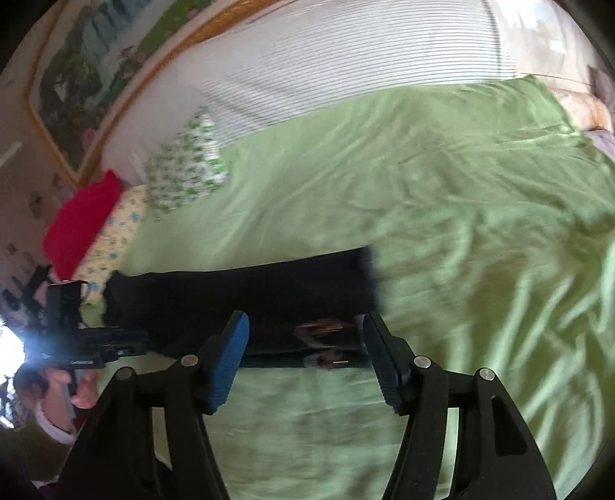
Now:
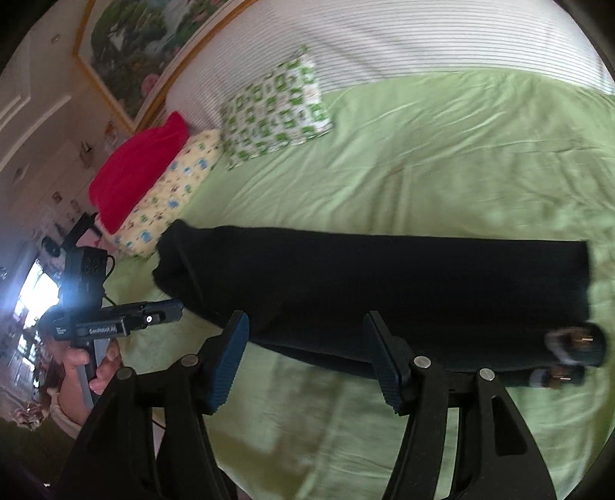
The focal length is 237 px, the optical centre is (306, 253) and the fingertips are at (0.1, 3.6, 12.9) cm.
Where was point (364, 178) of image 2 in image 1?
[243, 222]
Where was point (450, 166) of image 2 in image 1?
[298, 202]
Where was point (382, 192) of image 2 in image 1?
[250, 232]
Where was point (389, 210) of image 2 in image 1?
[251, 247]
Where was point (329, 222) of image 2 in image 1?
[214, 262]
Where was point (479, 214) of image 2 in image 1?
[305, 240]
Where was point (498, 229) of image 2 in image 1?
[317, 249]
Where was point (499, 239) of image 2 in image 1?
[304, 258]
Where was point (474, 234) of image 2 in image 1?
[295, 257]
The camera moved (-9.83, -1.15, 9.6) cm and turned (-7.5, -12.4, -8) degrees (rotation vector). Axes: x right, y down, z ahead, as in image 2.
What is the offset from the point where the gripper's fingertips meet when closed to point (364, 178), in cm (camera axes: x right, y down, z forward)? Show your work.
Same point in image 1: (243, 222)
Lens distortion: too large to triangulate
Depth by eye ≈ 33.0 cm
Right of the camera ≈ 8.6 cm
Down from the camera ≈ -11.1 cm
From the fingertips = (right, down, depth) - fingertips = (8.6, -11.1, 33.0) - (0.1, 3.6, 12.9) = (8.5, -14.7, 20.1) cm
Is that point where the fingertips would close? no
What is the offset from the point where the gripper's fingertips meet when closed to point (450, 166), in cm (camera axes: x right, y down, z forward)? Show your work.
Same point in image 1: (298, 202)
Lens distortion: too large to triangulate
Depth by eye ≈ 23.1 cm
Right of the camera ≈ 17.3 cm
Down from the camera ≈ -10.4 cm
From the fingertips = (right, down, depth) - fingertips = (17.3, -10.4, 23.1) - (0.1, 3.6, 12.9) = (17.2, -14.0, 10.2) cm
Is that point where the fingertips would close? no
